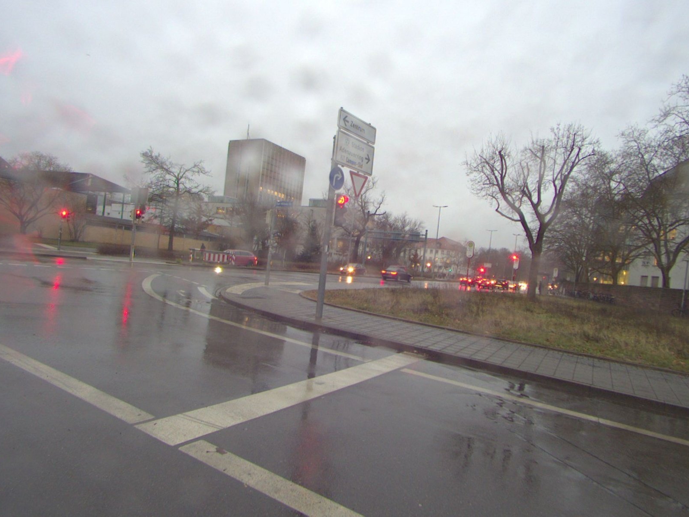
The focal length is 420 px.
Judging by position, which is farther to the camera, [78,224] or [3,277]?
[78,224]

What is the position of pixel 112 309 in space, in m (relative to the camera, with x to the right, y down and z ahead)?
(-4.95, 1.04, 8.93)

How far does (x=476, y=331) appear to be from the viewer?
36.5 ft

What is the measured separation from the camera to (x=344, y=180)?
11.3m

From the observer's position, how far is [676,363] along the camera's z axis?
9630mm

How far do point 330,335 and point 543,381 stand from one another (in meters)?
4.35

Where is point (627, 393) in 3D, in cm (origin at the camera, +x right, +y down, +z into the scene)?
(459, 212, 694)

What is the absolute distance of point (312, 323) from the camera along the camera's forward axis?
10253 mm

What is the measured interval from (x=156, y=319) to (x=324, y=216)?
16.4 feet

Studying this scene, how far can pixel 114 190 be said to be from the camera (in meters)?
75.9

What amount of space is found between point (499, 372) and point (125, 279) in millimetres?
12667

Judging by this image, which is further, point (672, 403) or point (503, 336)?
point (503, 336)

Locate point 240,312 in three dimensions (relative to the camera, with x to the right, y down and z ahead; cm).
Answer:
(-276, 138, 1120)

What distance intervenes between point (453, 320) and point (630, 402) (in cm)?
608

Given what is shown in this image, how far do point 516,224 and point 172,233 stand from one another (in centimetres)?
4502

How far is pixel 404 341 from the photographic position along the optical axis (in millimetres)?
9206

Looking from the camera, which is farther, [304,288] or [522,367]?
[304,288]

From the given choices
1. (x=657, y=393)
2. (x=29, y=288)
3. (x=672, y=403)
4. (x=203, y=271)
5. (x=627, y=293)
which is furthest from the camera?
(x=627, y=293)

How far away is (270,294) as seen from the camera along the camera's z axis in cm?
1542

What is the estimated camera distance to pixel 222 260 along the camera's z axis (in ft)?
102

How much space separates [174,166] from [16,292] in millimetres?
49050

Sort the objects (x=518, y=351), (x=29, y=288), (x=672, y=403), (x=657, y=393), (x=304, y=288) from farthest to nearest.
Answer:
(x=304, y=288) → (x=29, y=288) → (x=518, y=351) → (x=657, y=393) → (x=672, y=403)

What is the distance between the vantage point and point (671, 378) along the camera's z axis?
27.4ft
